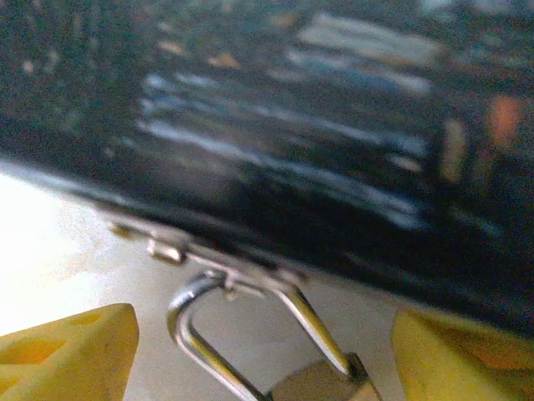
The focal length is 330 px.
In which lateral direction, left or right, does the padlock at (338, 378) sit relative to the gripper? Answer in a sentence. From the hand's current position, the padlock at (338, 378) is to the right.
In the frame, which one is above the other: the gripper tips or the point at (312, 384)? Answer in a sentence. The gripper tips appear above the point at (312, 384) in the frame.
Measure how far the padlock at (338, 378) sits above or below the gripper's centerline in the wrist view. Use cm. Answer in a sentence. The up/down move of the end effector in its own frame that lines it up with the padlock at (338, 378) is 0.4 centimeters down.
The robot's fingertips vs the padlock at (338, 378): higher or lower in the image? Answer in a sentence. In the image, the robot's fingertips appear higher than the padlock at (338, 378).
